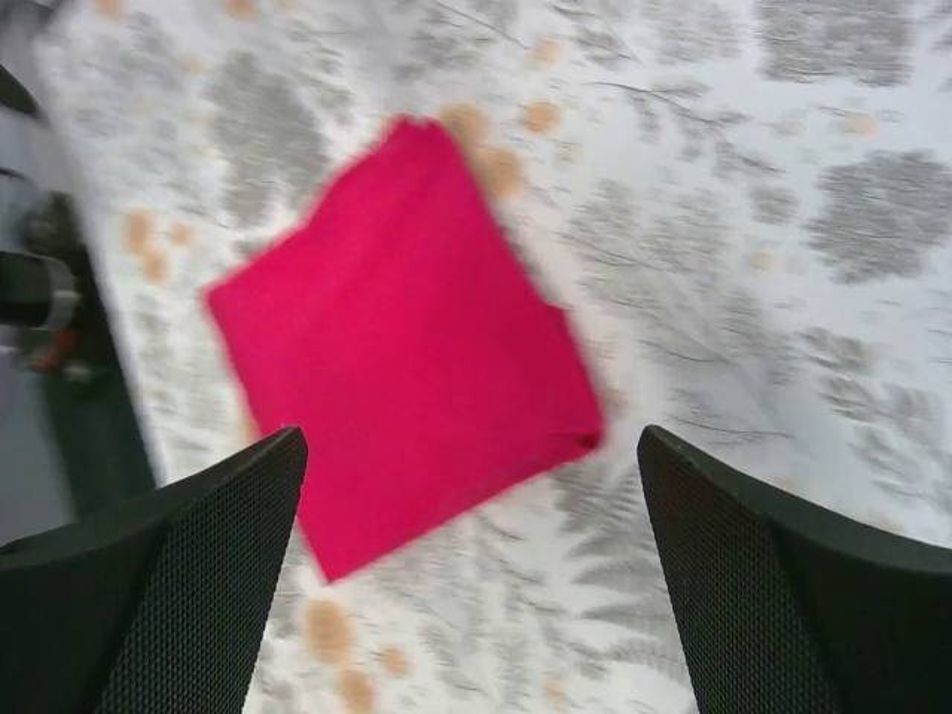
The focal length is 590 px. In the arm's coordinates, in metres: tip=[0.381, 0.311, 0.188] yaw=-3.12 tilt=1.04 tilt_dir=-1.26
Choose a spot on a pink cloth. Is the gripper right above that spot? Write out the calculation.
Pink cloth: at (391, 330)
Spot straight below the gripper: (623, 428)
Gap right in the picture ≈ -0.137 m
Gap up in the picture ≈ 0.059 m
Picture right, in the arm's axes = (cos(yaw), sin(yaw)) = (cos(-3.12), sin(-3.12)) = (-1.000, -0.022)
Picture up, in the arm's axes = (-sin(yaw), cos(yaw)) = (0.022, -1.000)
Move = gap right * picture right + gap up * picture up = -0.137 * (-1.000, -0.022) + 0.059 * (0.022, -1.000) = (0.138, -0.056) m
Goal = tip + move = (0.381, 0.311) + (0.138, -0.056) = (0.519, 0.255) m
Distance to move = sqrt(0.138^2 + (-0.056)^2) = 0.149 m
Lined up (within 0.02 m)? 0.149 >= 0.02, so no
